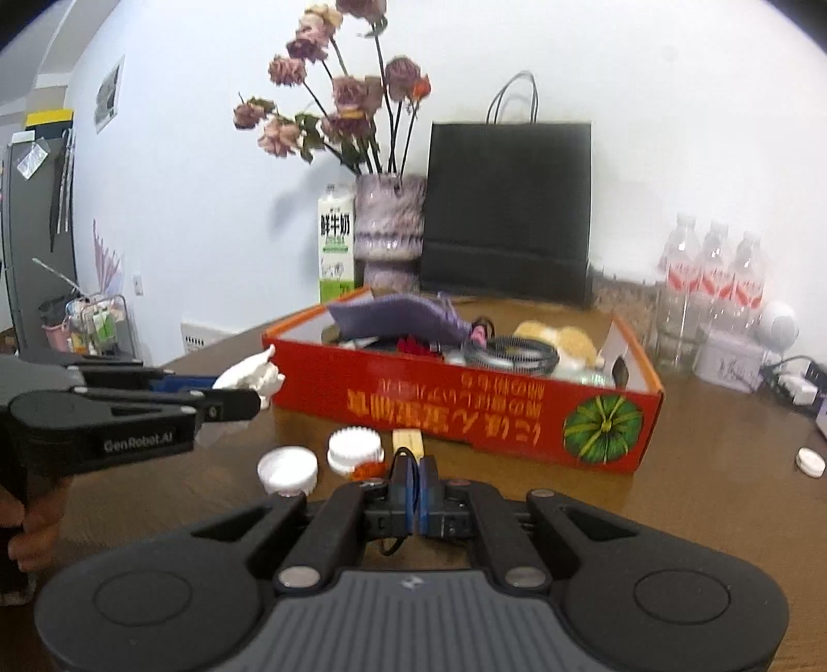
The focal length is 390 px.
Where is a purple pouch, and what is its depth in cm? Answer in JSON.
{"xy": [388, 316], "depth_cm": 37.5}
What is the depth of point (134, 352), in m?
1.529
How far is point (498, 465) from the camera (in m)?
0.280
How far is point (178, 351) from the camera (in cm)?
130.3
